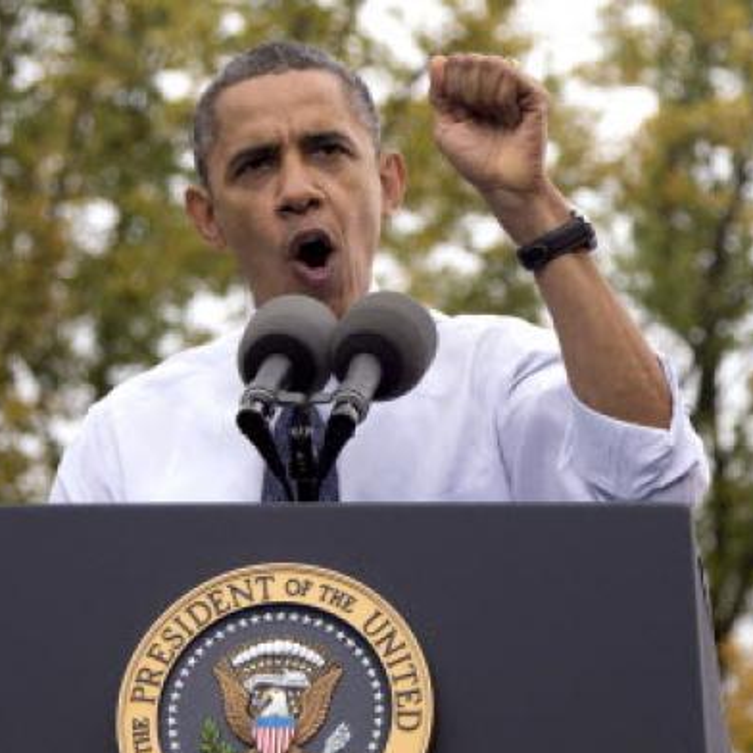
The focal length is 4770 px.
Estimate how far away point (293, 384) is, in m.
6.14
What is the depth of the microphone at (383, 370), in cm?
613.3
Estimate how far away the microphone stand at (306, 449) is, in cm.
602.7
